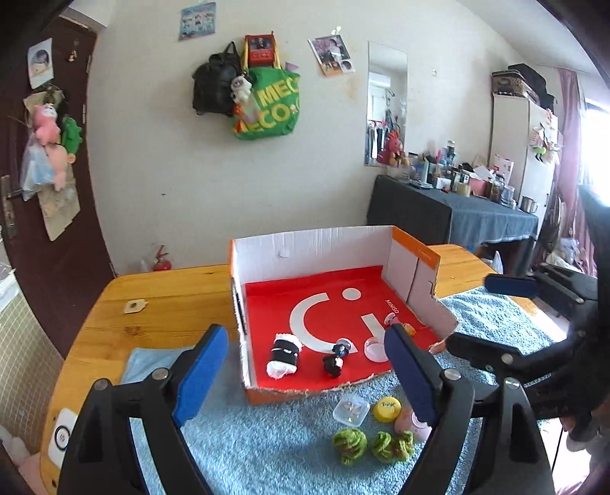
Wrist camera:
[request] Where in the image do you see the black-and-white roll, and how far from the camera (in centimetres)?
[reply] (285, 356), 26 cm
[request] Which of the spot at pixel (416, 169) or the spot at pixel (236, 304) is the shorter distance from the camera?
[reply] the spot at pixel (236, 304)
[request] Locate a fluffy blue towel and estimate the distance from the camera (centimetres).
[reply] (267, 449), 17 cm
